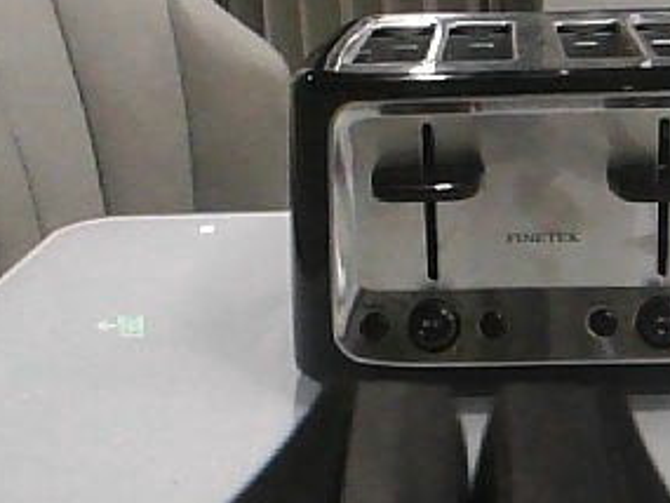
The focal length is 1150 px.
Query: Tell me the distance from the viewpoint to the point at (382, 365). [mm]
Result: 590mm
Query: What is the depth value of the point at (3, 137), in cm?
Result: 150.9cm
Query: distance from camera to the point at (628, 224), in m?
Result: 0.559m
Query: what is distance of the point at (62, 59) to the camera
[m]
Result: 1.595m
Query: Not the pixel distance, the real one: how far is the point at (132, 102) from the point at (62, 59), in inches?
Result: 4.2in
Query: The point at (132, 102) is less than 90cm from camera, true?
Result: nope
